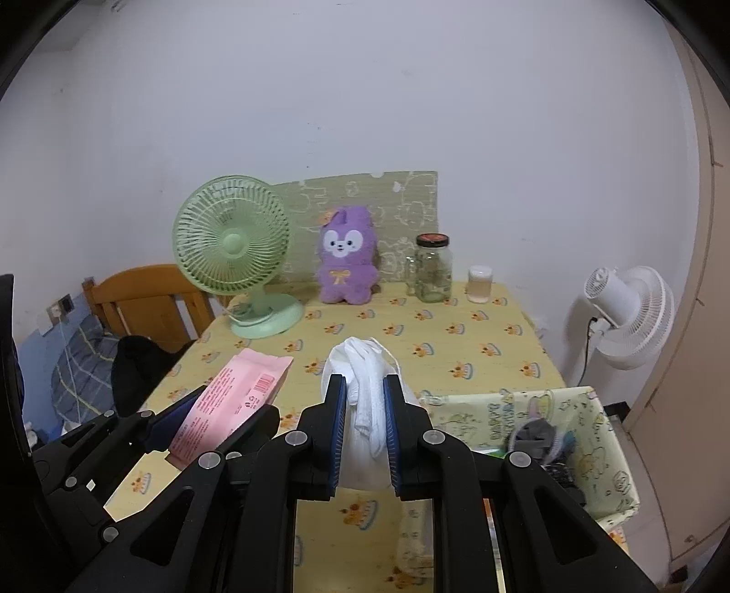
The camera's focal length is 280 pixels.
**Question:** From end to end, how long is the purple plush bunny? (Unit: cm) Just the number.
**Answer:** 22.1

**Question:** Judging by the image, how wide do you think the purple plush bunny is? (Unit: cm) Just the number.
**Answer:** 11.9

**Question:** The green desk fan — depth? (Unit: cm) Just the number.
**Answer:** 39.8

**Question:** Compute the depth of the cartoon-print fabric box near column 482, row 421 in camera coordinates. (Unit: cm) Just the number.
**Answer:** 24.3

